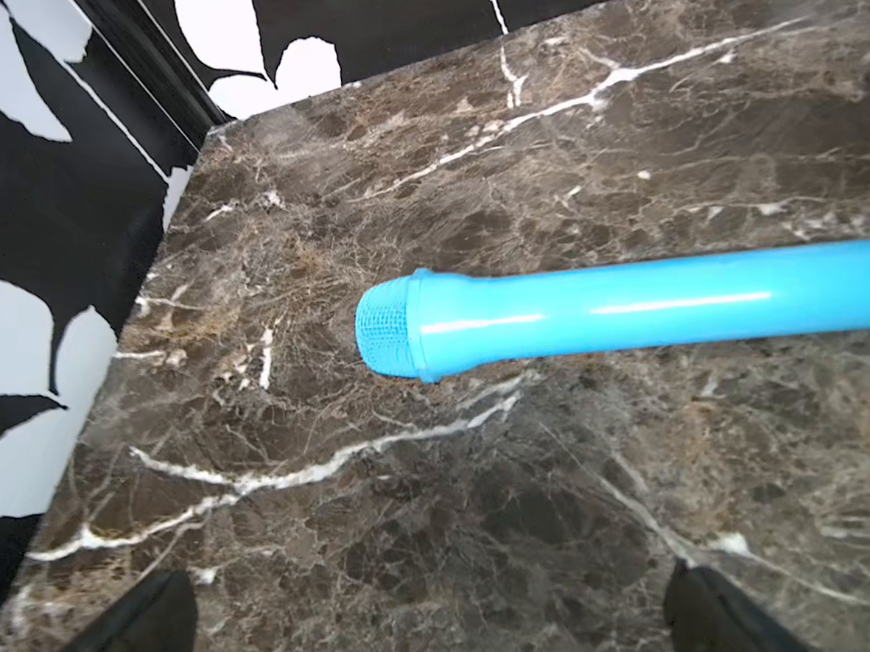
Operator: Robot, how far are your fingertips from the blue tube at [675, 309] in mm? Just the number.
Robot: 147
